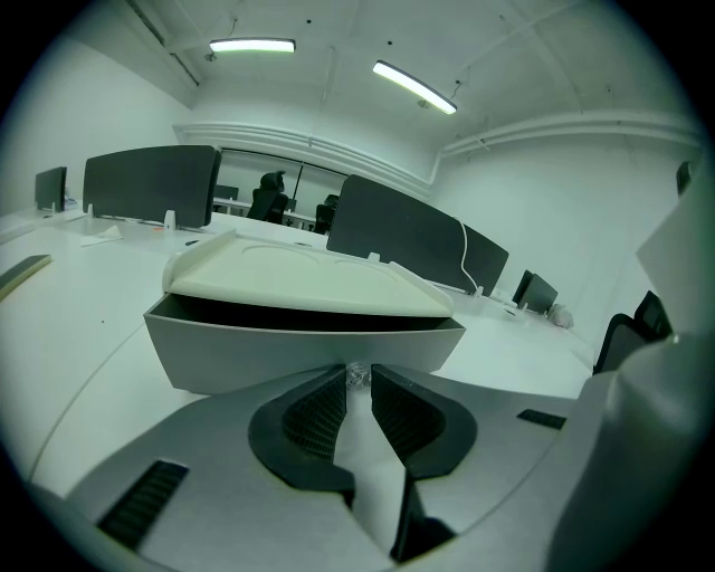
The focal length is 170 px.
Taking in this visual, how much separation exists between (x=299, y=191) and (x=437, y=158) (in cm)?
259.9

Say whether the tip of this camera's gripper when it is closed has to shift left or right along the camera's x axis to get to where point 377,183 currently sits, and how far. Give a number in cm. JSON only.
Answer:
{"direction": "right", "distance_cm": 4.1}

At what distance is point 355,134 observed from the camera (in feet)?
7.451

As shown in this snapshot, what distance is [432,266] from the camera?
560 millimetres

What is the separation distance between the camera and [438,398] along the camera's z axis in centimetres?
5.9

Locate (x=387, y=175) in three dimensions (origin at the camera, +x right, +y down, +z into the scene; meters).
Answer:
(0.512, -1.958, 2.696)

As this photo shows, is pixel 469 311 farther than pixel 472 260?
No

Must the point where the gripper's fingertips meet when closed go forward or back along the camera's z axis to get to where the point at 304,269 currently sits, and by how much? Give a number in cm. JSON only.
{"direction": "forward", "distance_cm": 2.7}

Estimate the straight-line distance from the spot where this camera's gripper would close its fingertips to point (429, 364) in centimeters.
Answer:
7.1

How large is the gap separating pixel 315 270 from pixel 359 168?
323.5cm

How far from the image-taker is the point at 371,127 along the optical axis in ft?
7.429

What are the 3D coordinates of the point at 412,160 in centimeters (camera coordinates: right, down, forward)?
(99.8, -229.6, 260.8)

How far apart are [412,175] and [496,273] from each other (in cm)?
268.4

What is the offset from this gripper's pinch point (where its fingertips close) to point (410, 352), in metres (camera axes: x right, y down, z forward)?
(0.034, 0.001, 0.017)

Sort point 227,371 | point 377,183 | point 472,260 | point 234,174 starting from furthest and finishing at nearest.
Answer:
point 234,174, point 472,260, point 377,183, point 227,371

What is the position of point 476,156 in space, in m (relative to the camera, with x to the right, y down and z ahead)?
(1.963, -2.134, 2.056)

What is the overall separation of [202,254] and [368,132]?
339.6cm

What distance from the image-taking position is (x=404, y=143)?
246.2cm

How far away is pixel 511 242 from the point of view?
160.1cm

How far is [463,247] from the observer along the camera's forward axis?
546 mm

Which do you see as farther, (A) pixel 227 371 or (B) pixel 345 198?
(B) pixel 345 198

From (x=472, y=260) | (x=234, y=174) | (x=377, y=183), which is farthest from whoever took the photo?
(x=234, y=174)

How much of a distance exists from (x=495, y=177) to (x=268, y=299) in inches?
120.98

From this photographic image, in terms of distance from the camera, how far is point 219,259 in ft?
0.348

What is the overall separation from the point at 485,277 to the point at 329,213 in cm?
216.9

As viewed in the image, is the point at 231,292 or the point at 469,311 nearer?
the point at 231,292

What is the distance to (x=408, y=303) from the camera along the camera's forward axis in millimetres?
137
